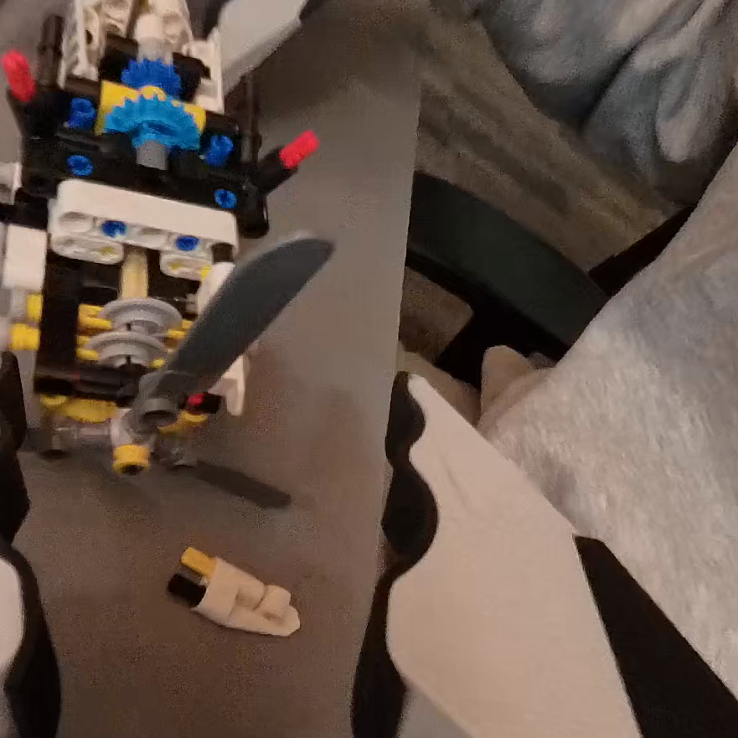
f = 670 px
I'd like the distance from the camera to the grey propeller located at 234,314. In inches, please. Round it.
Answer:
4 inches
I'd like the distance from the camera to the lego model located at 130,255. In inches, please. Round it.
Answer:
6 inches
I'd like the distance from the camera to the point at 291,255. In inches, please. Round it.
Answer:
4 inches
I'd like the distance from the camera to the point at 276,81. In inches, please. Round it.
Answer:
12 inches
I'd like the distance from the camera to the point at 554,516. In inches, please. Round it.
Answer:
4 inches
